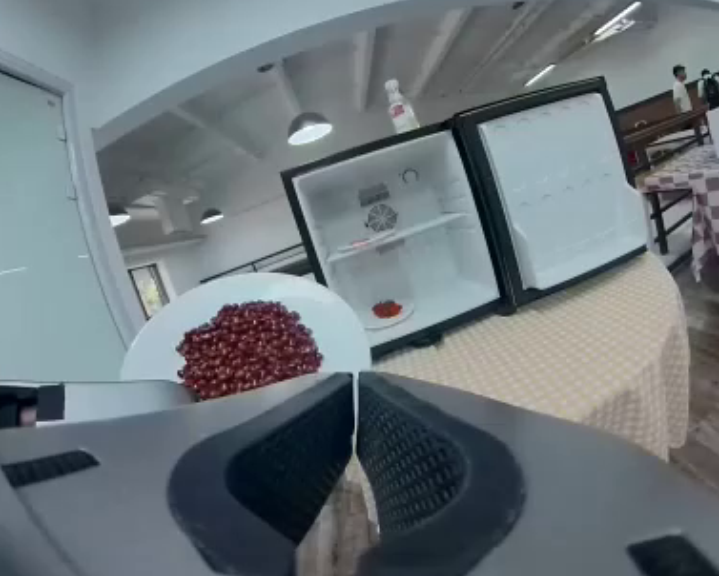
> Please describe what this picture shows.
A gripper is seen in front of a white plate of small dark red items, with an open, black-edged refrigerator standing on a table with a checkered cloth in a large room.
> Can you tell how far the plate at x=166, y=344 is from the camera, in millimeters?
174mm
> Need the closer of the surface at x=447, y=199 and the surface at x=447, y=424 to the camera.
the surface at x=447, y=424
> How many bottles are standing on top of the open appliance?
One bottle
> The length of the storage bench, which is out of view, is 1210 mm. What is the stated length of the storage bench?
1210 mm
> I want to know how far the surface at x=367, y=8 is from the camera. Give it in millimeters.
1085mm
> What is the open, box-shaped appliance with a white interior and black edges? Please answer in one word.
Refrigerator
